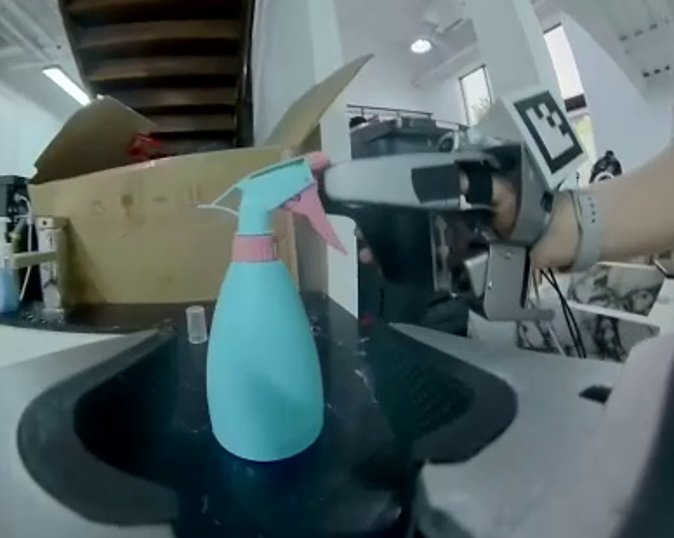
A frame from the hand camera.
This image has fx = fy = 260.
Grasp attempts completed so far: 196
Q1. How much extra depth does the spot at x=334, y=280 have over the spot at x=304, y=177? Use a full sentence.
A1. From the camera, the spot at x=334, y=280 is more distant than the spot at x=304, y=177 by 25.0 inches.

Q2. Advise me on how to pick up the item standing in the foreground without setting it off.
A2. Grip it around the body or neck and keep clear of the trigger.

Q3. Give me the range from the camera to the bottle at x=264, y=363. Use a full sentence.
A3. The camera is separated from the bottle at x=264, y=363 by 5.8 inches.

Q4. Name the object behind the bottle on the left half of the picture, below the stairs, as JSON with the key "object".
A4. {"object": "cardboard box"}

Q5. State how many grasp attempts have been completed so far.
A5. So far, 196 grasp attempts have been completed.

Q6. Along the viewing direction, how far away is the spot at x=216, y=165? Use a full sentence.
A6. Looking through the camera, the spot at x=216, y=165 is about 14.8 inches away.

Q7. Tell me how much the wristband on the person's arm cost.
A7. Can't tell from the photo.

